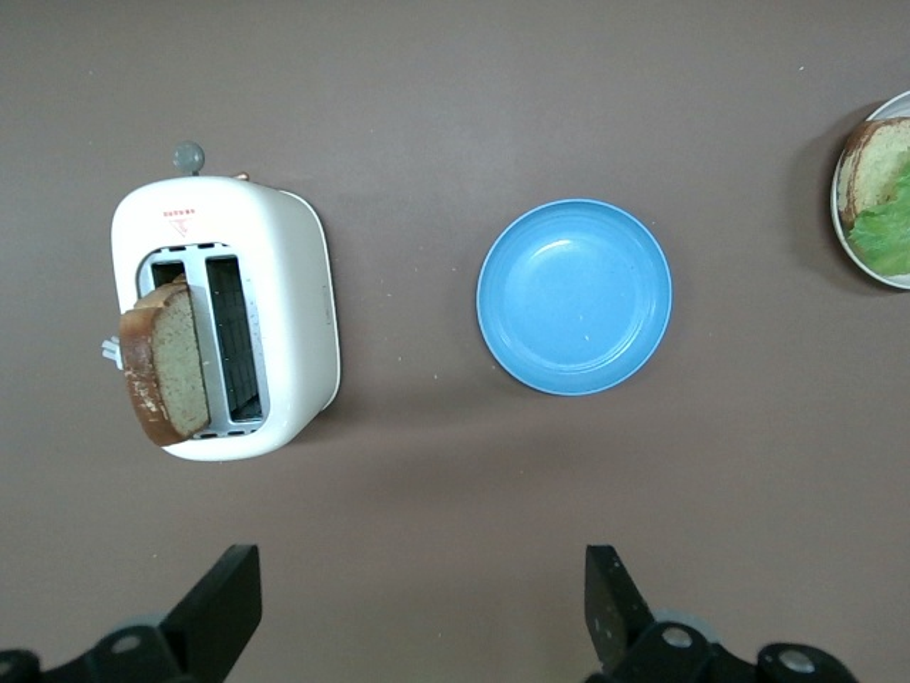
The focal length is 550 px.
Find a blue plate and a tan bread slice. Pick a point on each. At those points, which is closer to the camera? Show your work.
Blue plate: pixel (573, 288), depth ≈ 57.4 cm
Tan bread slice: pixel (159, 345), depth ≈ 36.5 cm
Compare the depths: 36.5 < 57.4
Answer: tan bread slice
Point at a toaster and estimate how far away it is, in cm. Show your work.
Location: (245, 241)
Edges: (210, 176), (246, 457)
Span in pixels = √((246 - 210)² + (457 - 176)²) = 283 px
Physical span ≈ 21.8 cm
Depth = focal length · physical span / span in pixels = 550 · 21.8 / 283 = 42.4 cm
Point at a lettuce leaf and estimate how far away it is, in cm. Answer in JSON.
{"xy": [879, 235], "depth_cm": 54.0}
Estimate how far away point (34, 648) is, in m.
0.641
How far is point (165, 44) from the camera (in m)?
0.536
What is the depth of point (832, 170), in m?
0.563
